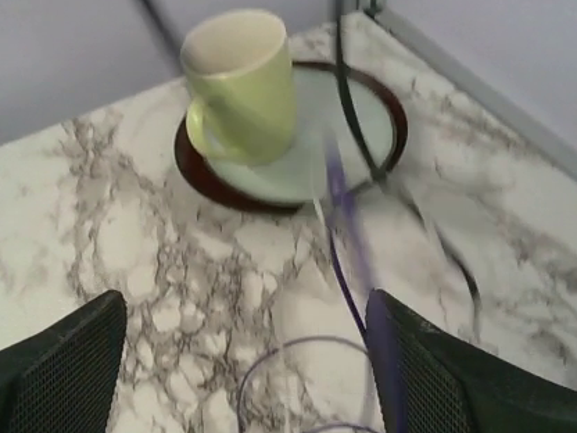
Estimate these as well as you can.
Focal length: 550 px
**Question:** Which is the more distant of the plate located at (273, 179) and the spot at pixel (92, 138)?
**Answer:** spot at pixel (92, 138)

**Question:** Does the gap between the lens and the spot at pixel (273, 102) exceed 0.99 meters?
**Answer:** no

